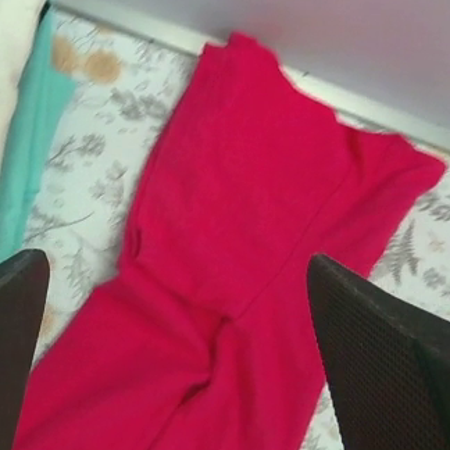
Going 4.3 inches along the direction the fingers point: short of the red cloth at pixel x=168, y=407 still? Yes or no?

No.

